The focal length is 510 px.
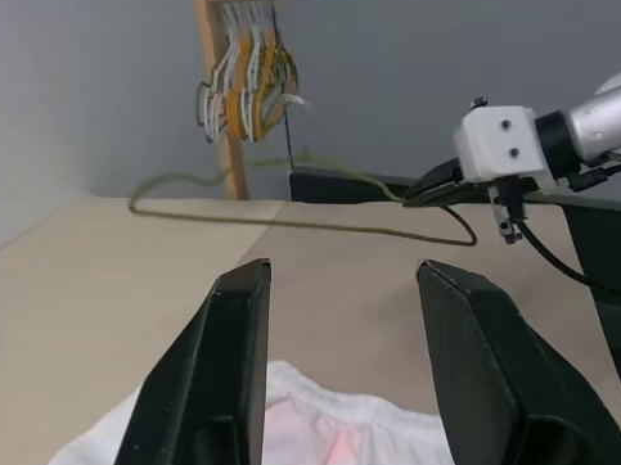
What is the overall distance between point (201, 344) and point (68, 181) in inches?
34.02

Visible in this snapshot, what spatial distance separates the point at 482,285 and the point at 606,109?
0.326 meters

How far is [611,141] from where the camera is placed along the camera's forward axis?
0.346m

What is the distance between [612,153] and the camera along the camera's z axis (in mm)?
353

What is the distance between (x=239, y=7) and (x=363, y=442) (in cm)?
60.3

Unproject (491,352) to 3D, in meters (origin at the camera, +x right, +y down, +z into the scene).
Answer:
(0.025, 0.017, 0.069)

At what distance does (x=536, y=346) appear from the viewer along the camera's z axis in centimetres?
7.0

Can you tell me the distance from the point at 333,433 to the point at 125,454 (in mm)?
306

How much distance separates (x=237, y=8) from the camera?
70.9 centimetres

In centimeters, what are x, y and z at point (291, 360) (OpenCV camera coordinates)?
(-1.9, 11.5, 44.9)

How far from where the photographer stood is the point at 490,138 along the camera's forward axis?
34.2 centimetres

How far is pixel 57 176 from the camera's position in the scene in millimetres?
808

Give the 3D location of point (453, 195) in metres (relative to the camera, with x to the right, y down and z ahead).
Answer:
(0.110, -0.029, 0.399)

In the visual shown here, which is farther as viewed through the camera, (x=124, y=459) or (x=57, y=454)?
(x=57, y=454)

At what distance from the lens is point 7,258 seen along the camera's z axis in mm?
700

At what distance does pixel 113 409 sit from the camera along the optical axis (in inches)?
15.95

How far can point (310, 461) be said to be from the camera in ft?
1.055

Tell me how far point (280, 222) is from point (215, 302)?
0.649 metres

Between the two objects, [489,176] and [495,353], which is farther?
[489,176]

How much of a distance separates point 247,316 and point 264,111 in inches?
25.37
